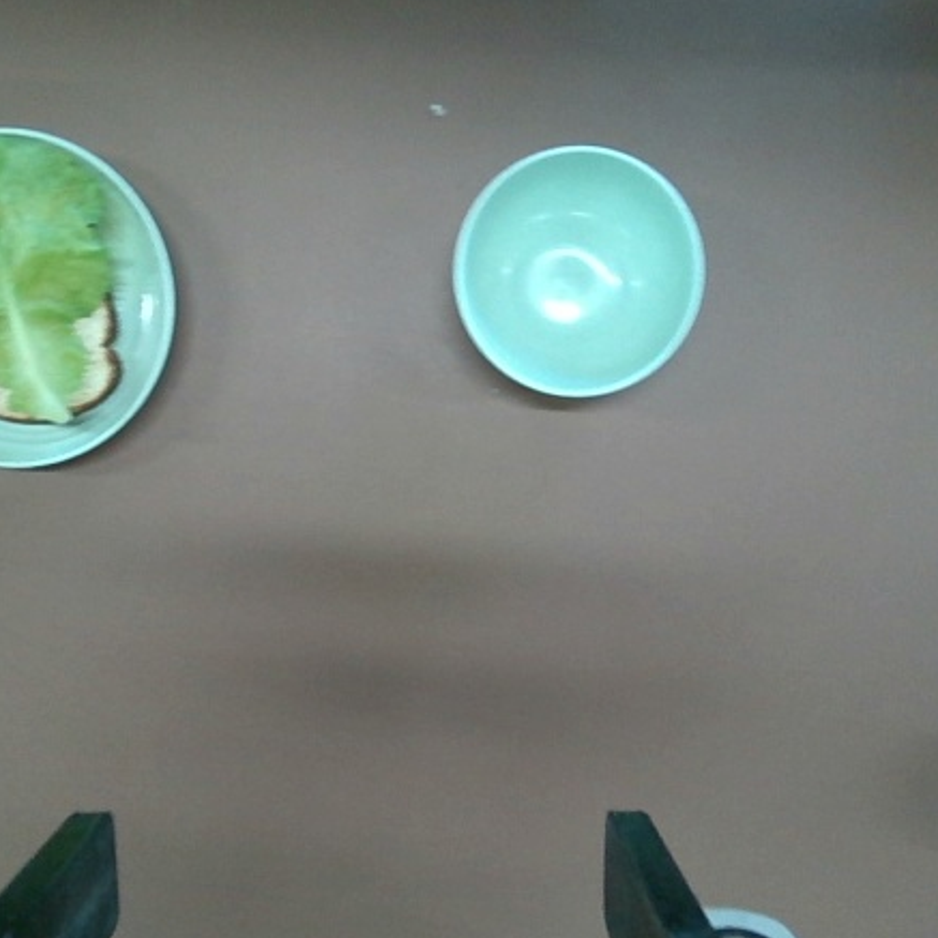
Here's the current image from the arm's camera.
Q1. How wide must the gripper open to fit around the green bowl seen at (576, 275) in cm? Number only.
A1. 13.7

Q2. Depth reading at the green bowl seen at (576, 275) in cm? Number only.
A2. 49.3

